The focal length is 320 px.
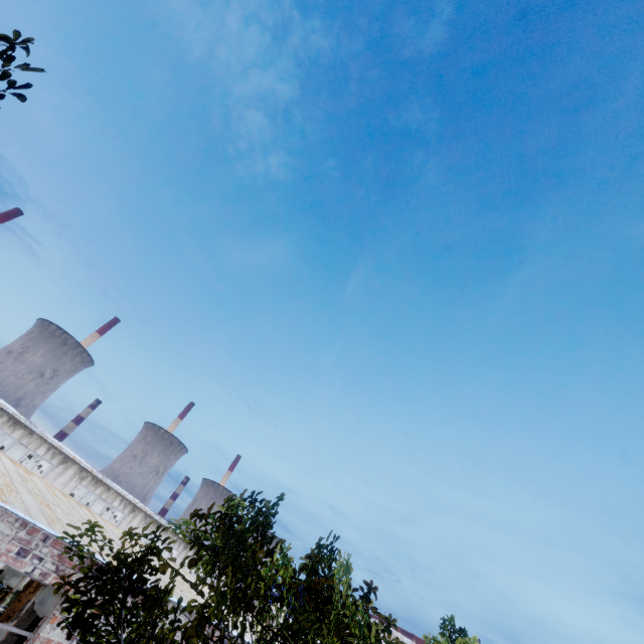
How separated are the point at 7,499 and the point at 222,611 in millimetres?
5246

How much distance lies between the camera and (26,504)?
7.61 m

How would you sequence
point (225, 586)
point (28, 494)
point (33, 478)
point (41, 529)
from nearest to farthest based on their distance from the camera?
point (225, 586), point (41, 529), point (28, 494), point (33, 478)

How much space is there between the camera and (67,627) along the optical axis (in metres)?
4.38

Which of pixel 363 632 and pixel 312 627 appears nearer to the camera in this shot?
pixel 312 627

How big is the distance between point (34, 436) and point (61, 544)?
23045 mm

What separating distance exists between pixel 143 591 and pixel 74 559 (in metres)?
4.50

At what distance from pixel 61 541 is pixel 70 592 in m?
1.23

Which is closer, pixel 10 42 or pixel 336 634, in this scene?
pixel 10 42

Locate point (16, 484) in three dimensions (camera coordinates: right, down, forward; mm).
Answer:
(-8128, 4325, 8570)

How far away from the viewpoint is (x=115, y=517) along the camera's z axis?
42.6 metres

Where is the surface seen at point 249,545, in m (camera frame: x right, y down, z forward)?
(-1.60, 4.91, 7.06)

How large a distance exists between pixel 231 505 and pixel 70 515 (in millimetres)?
6264

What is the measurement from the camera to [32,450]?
23953mm

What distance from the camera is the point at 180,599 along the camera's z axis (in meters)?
5.29

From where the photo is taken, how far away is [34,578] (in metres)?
7.03

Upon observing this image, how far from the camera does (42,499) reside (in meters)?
9.07

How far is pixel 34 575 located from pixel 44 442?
2332 cm

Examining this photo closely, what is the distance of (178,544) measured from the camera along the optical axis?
108 ft

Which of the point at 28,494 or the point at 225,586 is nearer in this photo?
the point at 225,586

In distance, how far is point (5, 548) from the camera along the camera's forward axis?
659 cm

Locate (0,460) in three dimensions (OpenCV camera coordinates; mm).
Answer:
(-9711, 4179, 9727)

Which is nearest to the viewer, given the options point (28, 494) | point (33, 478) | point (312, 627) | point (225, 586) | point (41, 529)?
point (312, 627)
